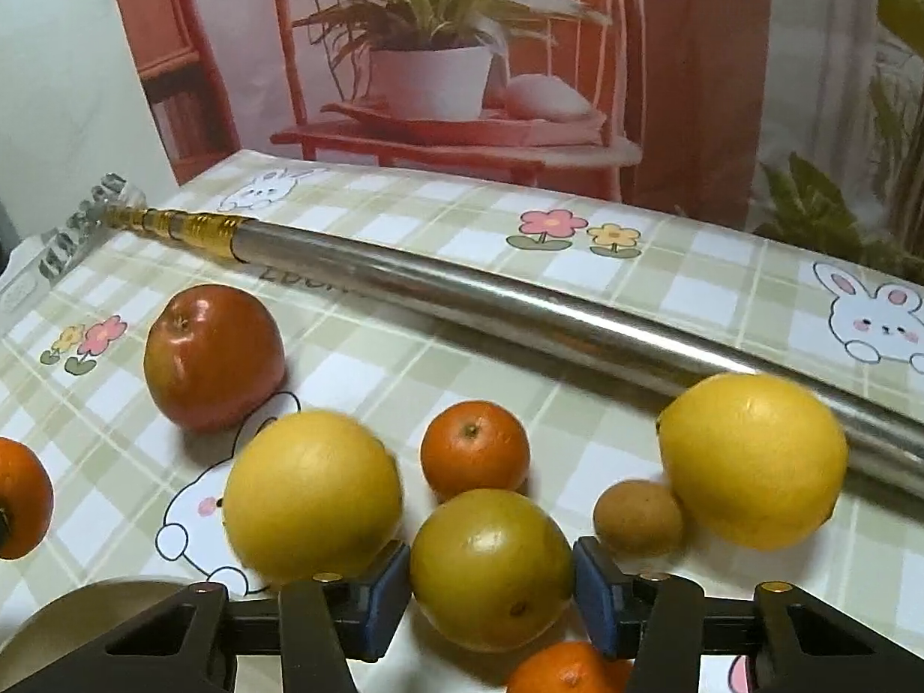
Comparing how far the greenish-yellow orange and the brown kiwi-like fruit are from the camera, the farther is the brown kiwi-like fruit.
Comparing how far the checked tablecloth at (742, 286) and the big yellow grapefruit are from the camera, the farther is the checked tablecloth.
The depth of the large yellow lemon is 14.5 cm.
